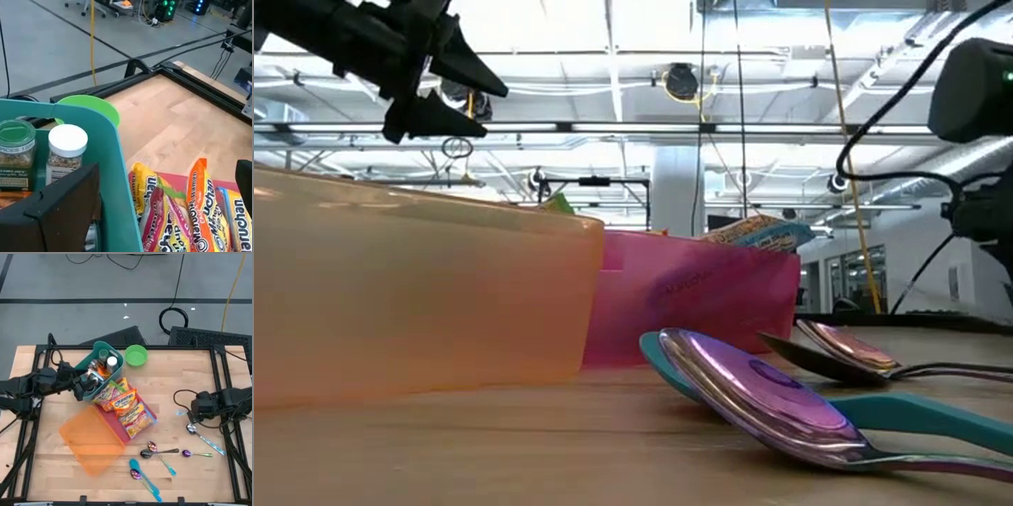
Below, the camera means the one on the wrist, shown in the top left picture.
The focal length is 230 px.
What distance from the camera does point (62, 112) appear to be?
0.305 meters

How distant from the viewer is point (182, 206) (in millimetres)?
262

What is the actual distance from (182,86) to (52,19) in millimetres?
3195

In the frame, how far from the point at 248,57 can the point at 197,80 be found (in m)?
3.989

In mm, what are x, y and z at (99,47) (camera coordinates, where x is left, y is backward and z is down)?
(328, -2945, -1007)

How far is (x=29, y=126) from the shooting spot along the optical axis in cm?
27.0

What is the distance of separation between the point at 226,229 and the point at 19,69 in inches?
88.42

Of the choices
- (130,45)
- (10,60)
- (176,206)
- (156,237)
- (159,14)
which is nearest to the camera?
(156,237)

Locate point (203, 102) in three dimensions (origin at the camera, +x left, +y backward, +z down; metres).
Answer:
(-0.230, -0.655, -0.069)

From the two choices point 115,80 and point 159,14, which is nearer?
point 115,80

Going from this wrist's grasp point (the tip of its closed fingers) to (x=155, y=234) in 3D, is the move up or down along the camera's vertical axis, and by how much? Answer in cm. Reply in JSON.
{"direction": "down", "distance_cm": 7.6}

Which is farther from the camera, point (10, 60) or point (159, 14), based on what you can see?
point (159, 14)

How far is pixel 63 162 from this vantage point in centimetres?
27.4

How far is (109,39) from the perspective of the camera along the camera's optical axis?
3218 millimetres

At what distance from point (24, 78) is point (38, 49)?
61.3cm

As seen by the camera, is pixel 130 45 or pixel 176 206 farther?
pixel 130 45

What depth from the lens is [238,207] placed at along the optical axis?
297 mm

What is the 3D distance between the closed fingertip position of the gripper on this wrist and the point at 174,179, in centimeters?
22.2

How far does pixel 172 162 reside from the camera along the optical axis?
1.430 feet

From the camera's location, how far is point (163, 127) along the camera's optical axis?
1.692 ft

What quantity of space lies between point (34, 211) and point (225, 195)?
0.313m

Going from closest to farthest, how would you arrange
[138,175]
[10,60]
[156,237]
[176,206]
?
[156,237] → [176,206] → [138,175] → [10,60]

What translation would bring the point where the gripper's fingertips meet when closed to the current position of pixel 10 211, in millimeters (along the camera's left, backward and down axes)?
(51, 44, 3)

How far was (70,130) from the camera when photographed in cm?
28.2

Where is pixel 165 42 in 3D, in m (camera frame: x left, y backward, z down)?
(-0.664, -3.739, -1.380)

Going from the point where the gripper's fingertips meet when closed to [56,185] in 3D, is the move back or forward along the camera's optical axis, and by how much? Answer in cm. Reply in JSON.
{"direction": "back", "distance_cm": 2.7}

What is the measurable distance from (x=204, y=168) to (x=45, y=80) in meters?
2.028
